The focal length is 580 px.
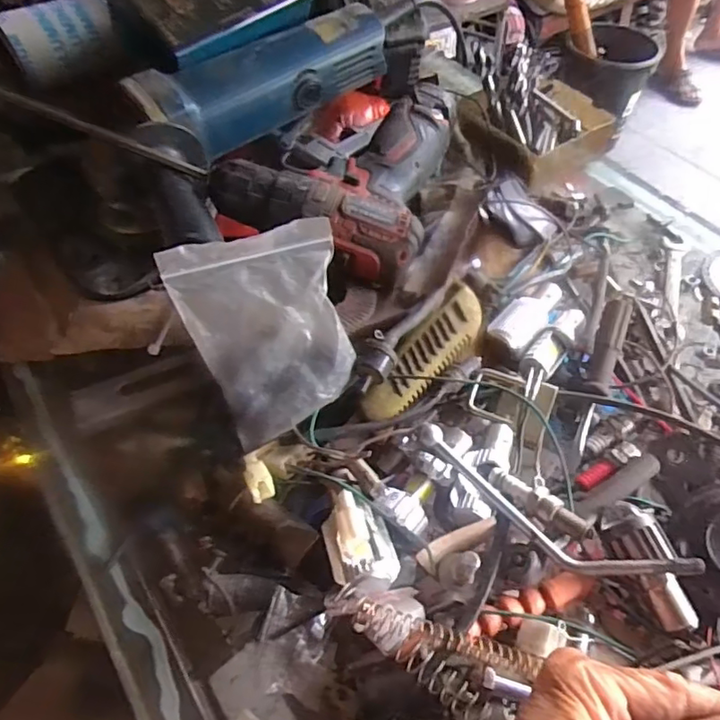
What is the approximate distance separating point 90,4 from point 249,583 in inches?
22.06

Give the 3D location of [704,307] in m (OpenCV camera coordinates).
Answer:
(0.255, -0.039, 0.433)

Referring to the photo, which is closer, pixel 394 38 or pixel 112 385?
pixel 112 385

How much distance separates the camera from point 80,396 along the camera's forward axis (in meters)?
0.37

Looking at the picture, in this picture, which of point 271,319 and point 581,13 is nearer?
point 271,319

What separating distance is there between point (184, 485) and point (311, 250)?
161 millimetres

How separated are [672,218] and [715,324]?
0.11 meters

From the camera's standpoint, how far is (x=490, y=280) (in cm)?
41.5

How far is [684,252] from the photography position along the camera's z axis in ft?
1.54

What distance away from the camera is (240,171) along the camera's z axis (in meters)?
0.39

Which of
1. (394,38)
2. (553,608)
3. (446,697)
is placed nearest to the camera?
(446,697)

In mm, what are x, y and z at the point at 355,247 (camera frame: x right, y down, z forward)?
(-3, -74, 383)

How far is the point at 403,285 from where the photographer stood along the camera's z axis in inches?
16.42

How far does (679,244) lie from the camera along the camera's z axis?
1.558 ft

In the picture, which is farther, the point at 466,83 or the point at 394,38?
the point at 466,83

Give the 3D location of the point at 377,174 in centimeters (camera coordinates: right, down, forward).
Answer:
(1.3, -13.4, 42.2)

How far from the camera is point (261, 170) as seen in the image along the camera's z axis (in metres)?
0.39

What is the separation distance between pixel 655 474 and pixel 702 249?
22.9 centimetres

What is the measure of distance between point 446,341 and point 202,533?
19.1cm

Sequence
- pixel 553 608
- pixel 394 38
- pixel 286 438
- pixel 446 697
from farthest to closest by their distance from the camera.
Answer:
pixel 394 38
pixel 286 438
pixel 553 608
pixel 446 697

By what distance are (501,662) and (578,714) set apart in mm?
87

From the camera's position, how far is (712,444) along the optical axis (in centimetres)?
36.3

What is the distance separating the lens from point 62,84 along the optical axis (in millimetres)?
558
